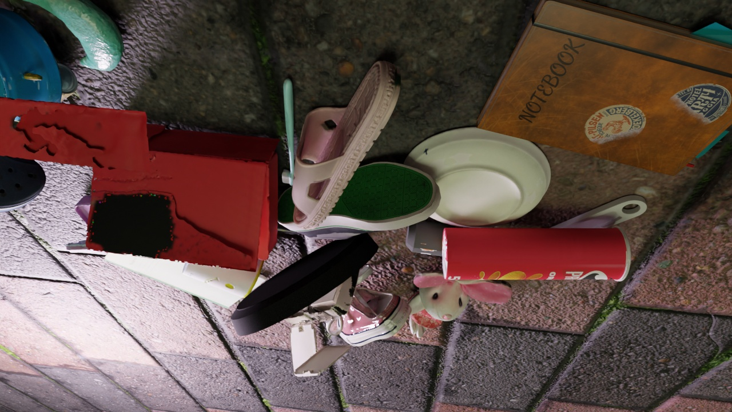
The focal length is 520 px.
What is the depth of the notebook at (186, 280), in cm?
95.3
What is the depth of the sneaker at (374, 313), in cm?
87.6
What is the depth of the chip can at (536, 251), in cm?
67.3
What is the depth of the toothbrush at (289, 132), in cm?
63.2
